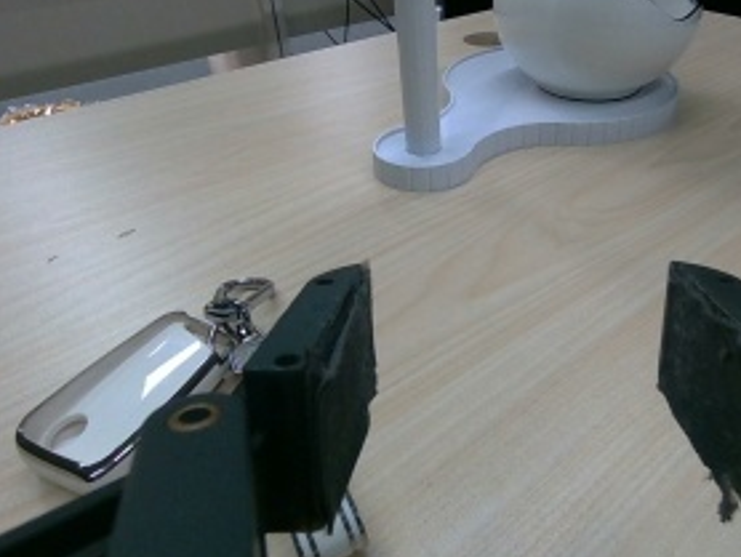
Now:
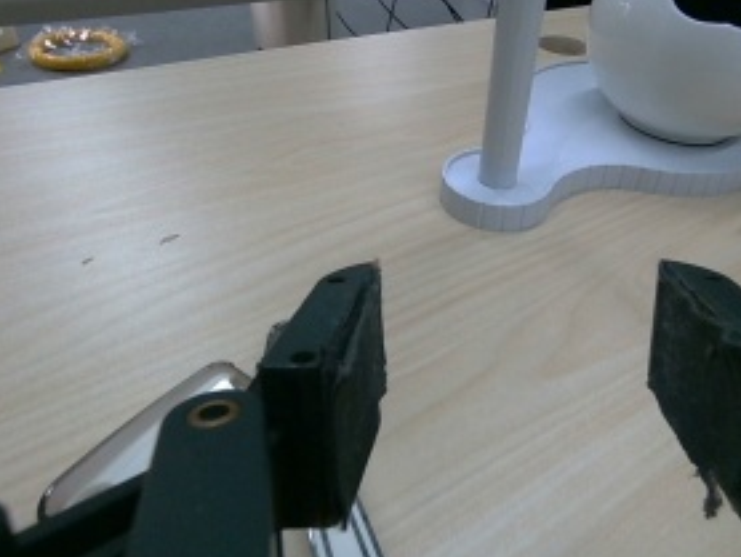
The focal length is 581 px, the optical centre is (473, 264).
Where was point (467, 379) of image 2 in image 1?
[401, 307]
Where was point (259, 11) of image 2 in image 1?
[216, 61]
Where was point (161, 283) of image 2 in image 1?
[121, 268]
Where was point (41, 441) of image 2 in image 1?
[18, 397]
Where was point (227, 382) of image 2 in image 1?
[182, 329]
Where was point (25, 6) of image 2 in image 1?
out of view
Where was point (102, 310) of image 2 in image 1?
[68, 294]
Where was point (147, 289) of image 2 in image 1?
[108, 273]
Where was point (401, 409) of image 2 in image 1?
hidden
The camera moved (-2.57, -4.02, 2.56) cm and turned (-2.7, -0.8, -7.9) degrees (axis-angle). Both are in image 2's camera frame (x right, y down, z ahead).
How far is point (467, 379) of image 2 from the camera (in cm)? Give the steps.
In image 1: (401, 307)
Lens distortion: small
With the camera's turn undone = (401, 307) rotated by (2.7, 0.8, 7.9) degrees = (406, 270)
Disparity in y = 270 − 379 = -109 px
Pixels from centre = 270 − 264 = 6 px
Depth = (focal length × move down − pixels from centre × move ahead) ÷ disparity = (581 × (-4.02) − 6 × 2.56) ÷ (-109) = (-2335.62 − 15.36) ÷ (-109) = -2350.98 ÷ (-109) = 21.6 cm
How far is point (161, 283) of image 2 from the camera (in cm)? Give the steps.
In image 1: (121, 268)
Lens distortion: small
With the camera's turn undone = (121, 268) rotated by (2.7, 0.8, 7.9) degrees = (136, 193)
Disparity in y = 193 − 283 = -90 px
Pixels from centre = 193 − 264 = -71 px
Depth = (focal length × move down − pixels from centre × move ahead) ÷ disparity = (581 × (-4.02) − (-71) × 2.56) ÷ (-90) = (-2335.62 − (-181.76)) ÷ (-90) = -2153.86 ÷ (-90) = 23.9 cm
